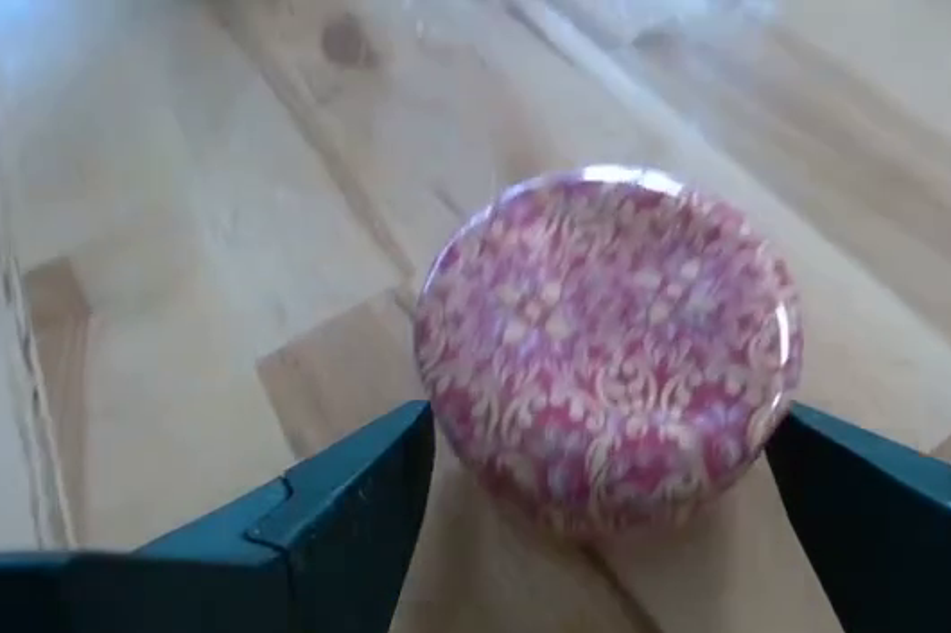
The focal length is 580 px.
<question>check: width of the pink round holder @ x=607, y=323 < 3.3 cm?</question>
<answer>no</answer>
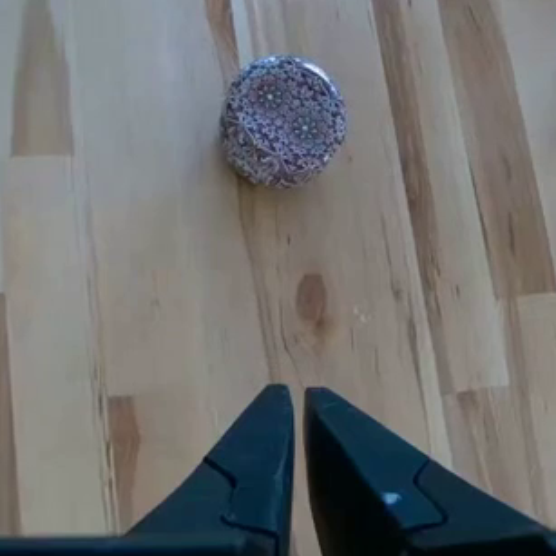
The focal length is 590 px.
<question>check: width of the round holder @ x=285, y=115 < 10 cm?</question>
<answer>yes</answer>
